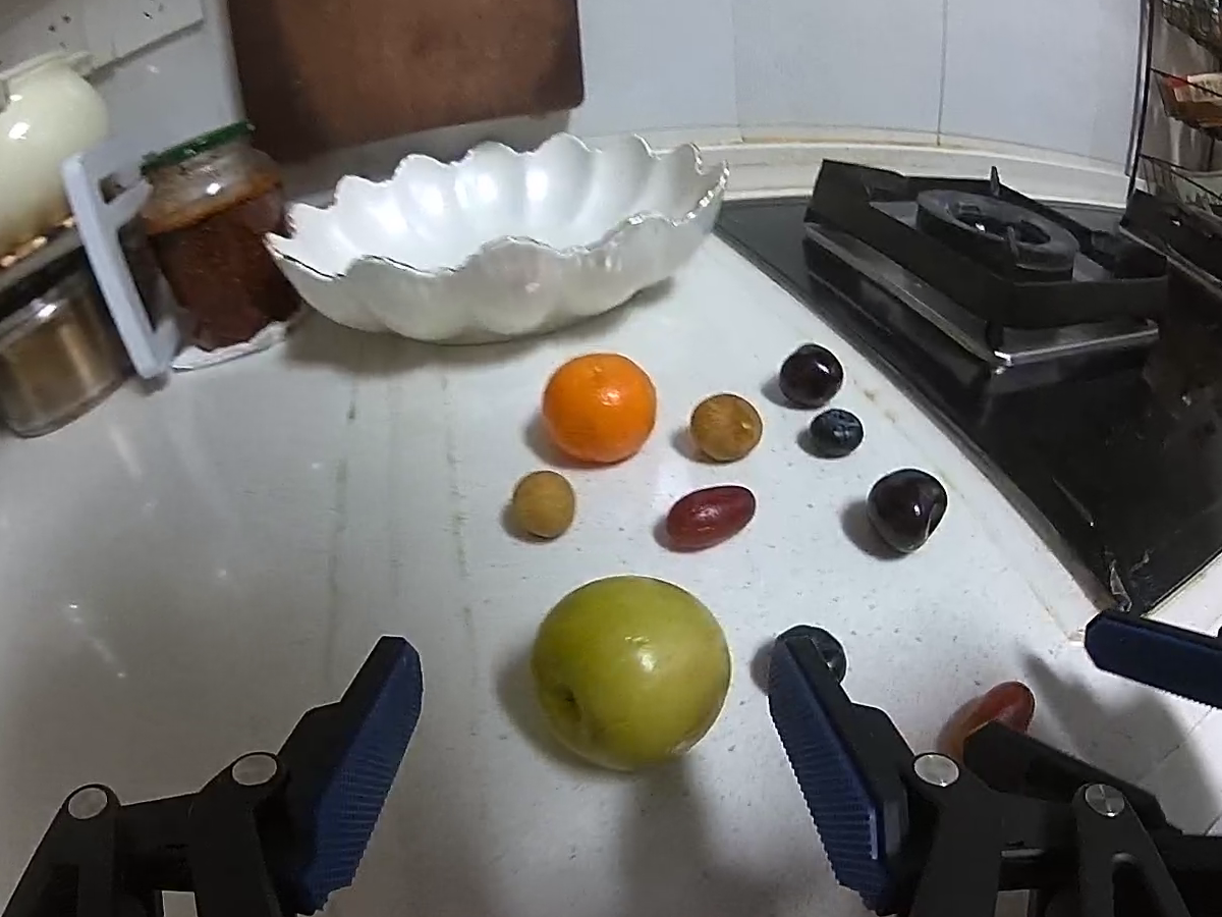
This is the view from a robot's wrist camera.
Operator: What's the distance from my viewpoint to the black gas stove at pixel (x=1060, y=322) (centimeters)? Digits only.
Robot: 26.4
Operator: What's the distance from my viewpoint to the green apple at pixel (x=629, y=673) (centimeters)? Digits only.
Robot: 13.3
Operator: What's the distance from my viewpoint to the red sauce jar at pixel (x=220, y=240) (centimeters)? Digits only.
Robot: 31.9
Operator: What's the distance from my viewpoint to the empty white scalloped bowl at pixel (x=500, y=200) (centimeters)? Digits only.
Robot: 46.2
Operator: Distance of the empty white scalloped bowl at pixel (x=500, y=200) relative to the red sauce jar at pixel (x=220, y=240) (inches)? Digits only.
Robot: 8.9
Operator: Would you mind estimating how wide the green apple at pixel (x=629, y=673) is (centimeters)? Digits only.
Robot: 4.8
